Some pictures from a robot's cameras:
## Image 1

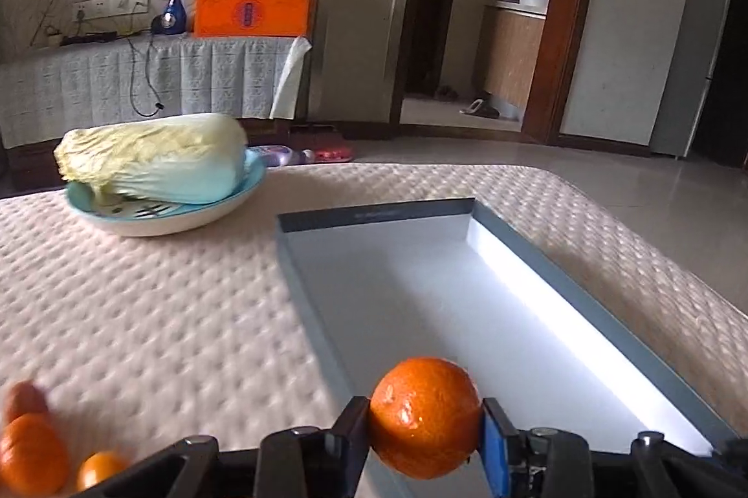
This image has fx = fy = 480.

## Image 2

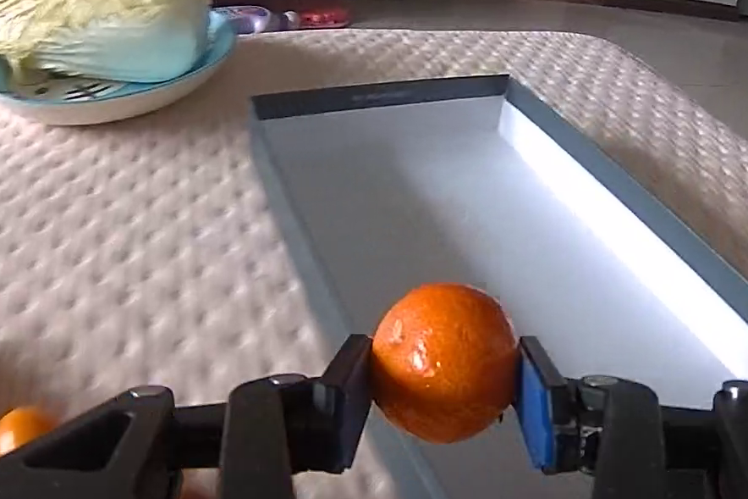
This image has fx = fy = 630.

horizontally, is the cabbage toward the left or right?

Left

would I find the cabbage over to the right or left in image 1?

Left

